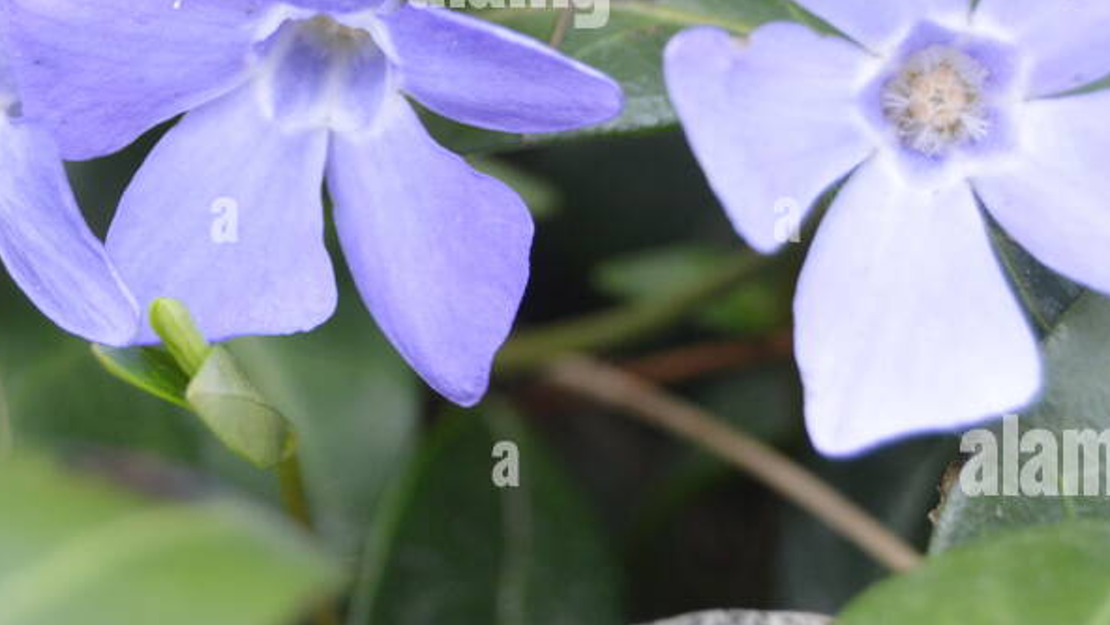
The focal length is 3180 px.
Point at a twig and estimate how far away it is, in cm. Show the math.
Pixel: (734, 453)
Edge pixels: (563, 359), (919, 560)
Apparent size = sqrt((919 - 563)^2 + (560 - 359)^2) = 409 px
Real size: about 2.2 cm
Distance = focal length * real size / apparent size = 3180 * 2.2 / 409 = 17.1 cm
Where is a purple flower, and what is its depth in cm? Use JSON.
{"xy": [964, 111], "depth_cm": 14.3}
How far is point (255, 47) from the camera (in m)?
0.147
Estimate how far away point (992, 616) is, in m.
0.129
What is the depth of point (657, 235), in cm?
18.3
